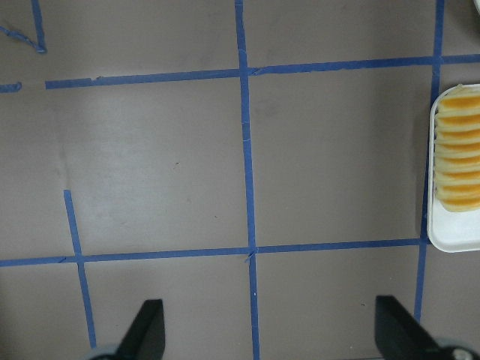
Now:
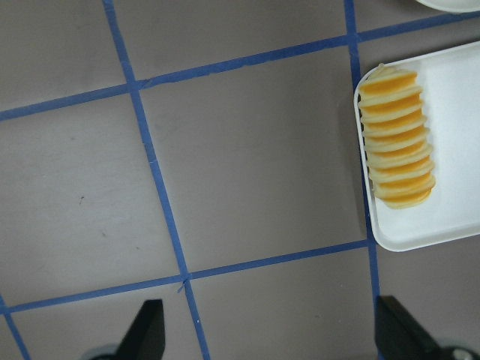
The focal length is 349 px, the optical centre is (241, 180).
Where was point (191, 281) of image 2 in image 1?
[256, 255]
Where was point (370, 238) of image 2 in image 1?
[422, 238]
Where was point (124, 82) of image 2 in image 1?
[237, 67]
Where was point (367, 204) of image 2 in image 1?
[426, 205]
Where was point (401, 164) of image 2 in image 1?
[467, 171]
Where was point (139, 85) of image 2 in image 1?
[249, 71]
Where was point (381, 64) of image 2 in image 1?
[460, 84]
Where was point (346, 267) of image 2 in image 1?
[397, 261]
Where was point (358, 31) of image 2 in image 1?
[442, 54]
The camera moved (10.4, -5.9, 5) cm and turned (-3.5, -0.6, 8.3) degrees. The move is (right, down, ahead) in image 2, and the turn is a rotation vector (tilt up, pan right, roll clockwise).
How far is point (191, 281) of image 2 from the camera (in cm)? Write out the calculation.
Match in image 1: (256, 255)
Lens distortion: small
Corrected for the turn = (256, 255) rotated by (3.5, 0.6, -8.3) degrees = (268, 230)
Shift in x = 268 - 191 = 77 px
Pixels from centre = 268 - 241 = 27 px
Depth = (focal length * move right - pixels from centre * move ahead) / shift = (349 * 10.4 - 27 * 5) / 77 = (3629.6 - 135) / 77 = 3494.6 / 77 = 45.4 cm
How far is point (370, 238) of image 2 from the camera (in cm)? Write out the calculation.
Match in image 1: (422, 238)
Lens distortion: small
Corrected for the turn = (422, 238) rotated by (3.5, 0.6, -8.3) degrees = (431, 190)
Shift in x = 431 - 370 = 61 px
Pixels from centre = 431 - 241 = 190 px
Depth = (focal length * move right - pixels from centre * move ahead) / shift = (349 * 10.4 - 190 * 5) / 61 = (3629.6 - 950) / 61 = 2679.6 / 61 = 43.9 cm
